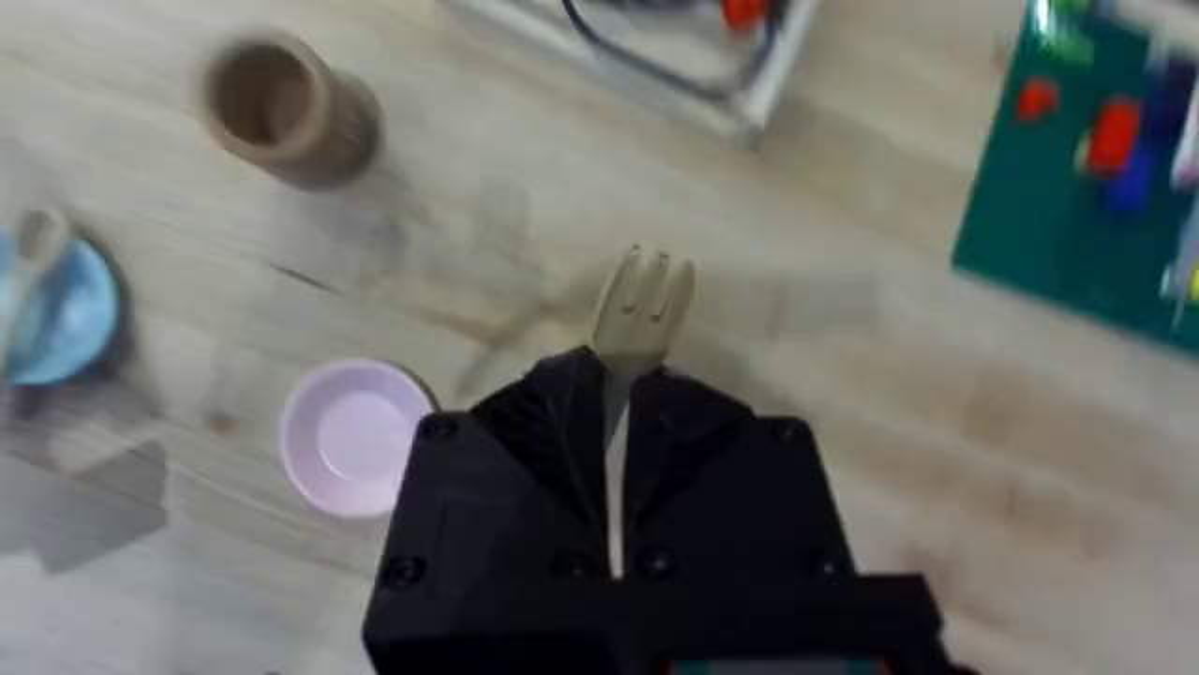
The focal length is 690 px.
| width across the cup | 5.3 cm |
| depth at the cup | 32.7 cm |
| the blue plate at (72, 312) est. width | 4.4 cm |
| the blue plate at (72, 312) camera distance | 34.3 cm |
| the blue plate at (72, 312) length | 6.9 cm |
